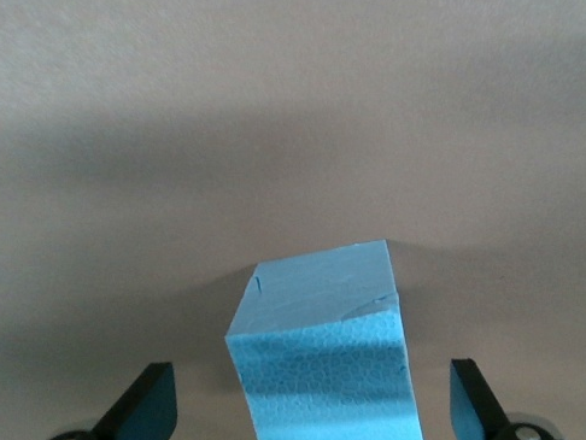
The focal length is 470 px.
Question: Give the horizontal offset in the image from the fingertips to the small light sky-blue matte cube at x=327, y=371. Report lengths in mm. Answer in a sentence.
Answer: To line the gripper up with the small light sky-blue matte cube at x=327, y=371, it needs to move 5 mm right.

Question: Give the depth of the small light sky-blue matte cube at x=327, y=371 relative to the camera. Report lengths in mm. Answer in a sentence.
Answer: The camera is separated from the small light sky-blue matte cube at x=327, y=371 by 155 mm.

